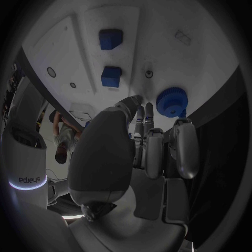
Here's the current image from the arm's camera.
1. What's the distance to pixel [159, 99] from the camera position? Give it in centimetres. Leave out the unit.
11.2
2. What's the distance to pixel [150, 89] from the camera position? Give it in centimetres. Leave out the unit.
10.8
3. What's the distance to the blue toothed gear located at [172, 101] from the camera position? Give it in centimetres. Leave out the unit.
10.2
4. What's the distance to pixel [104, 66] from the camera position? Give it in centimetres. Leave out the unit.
7.7
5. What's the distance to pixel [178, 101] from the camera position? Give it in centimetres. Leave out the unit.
10.0
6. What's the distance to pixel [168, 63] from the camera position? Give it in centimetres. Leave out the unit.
6.8
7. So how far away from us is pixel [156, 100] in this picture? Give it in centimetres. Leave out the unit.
12.7
